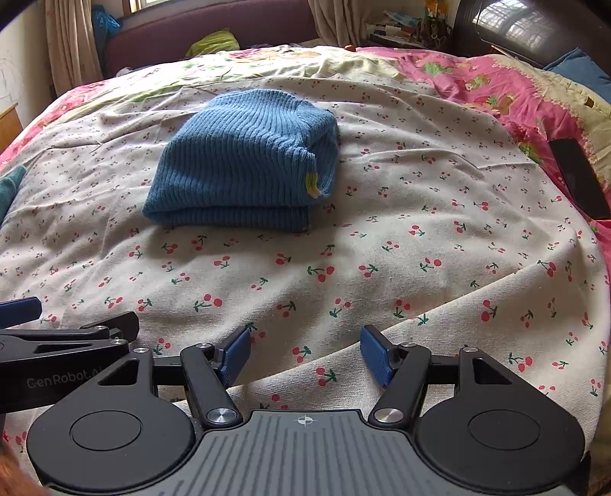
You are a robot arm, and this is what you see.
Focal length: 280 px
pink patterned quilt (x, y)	(496, 91)
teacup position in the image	No teacup in view
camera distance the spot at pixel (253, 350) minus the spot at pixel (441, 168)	-13 centimetres
